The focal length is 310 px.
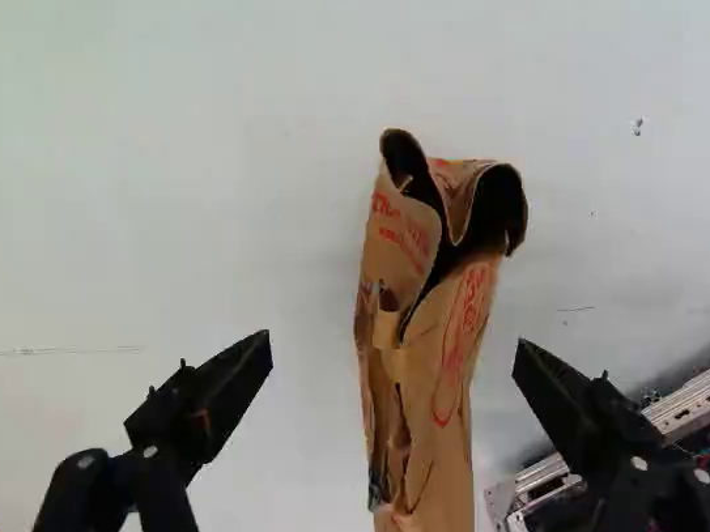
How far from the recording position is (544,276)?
1.459 ft

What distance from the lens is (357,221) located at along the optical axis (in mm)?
474

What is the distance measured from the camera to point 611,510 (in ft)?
0.254

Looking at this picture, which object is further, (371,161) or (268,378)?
(268,378)

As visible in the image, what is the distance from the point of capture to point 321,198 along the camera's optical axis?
1.555ft

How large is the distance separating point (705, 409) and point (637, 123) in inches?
16.36

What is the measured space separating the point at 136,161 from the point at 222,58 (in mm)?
206

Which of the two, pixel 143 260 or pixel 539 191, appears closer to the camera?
pixel 539 191

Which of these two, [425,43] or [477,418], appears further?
[477,418]

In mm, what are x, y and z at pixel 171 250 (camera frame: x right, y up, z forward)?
(-299, 24, 547)

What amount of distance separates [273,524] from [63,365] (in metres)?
0.569

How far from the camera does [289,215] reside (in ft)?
1.611

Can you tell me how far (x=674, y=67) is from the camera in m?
0.338

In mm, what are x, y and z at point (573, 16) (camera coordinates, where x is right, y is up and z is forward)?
(261, 302, 347)

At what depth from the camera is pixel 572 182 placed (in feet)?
1.314

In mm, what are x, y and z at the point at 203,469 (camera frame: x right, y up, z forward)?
(-333, -451, 702)

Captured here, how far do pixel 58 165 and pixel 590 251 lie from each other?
833mm

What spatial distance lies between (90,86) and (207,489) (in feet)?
2.629

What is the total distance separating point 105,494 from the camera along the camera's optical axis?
0.348ft

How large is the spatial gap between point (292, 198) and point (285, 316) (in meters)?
0.202

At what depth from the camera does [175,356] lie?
2.015 ft
